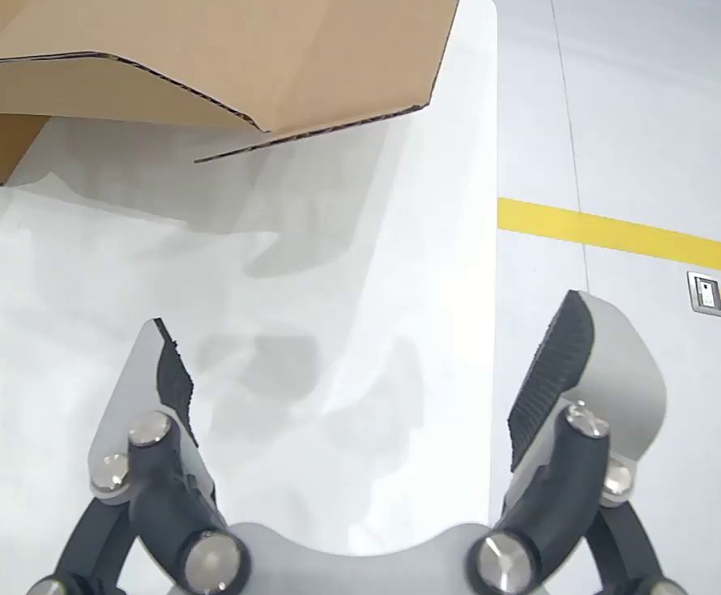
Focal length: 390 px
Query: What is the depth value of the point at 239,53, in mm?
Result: Somewhere near 168 millimetres.
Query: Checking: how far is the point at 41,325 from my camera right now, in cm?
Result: It's roughly 23.1 centimetres from the lens.
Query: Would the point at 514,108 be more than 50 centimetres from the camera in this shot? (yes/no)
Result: yes
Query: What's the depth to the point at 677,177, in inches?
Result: 37.9 inches.
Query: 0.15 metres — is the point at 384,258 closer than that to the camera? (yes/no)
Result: no
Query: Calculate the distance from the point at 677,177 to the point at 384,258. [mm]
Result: Close to 1130 millimetres.
